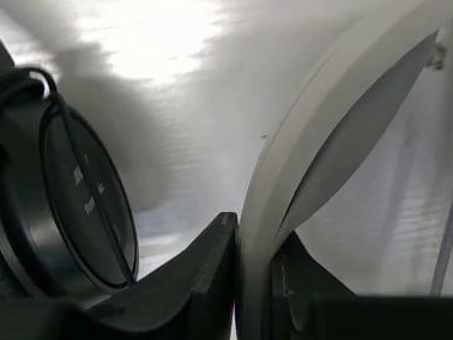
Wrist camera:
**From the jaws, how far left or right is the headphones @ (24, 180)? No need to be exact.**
Left 6 centimetres.

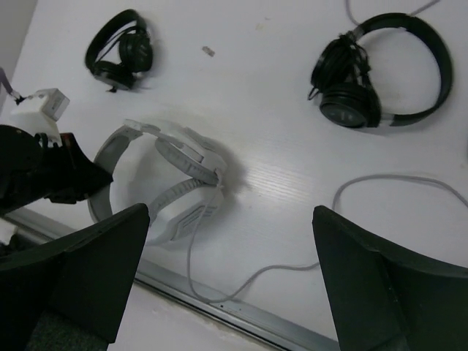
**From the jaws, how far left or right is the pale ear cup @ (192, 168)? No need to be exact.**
Left 6 centimetres.

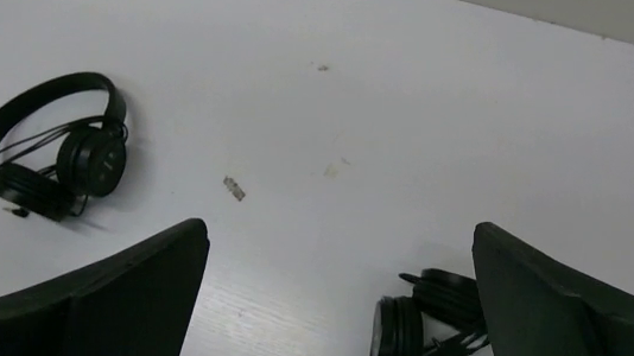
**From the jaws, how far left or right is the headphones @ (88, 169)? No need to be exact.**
Left 24 centimetres.

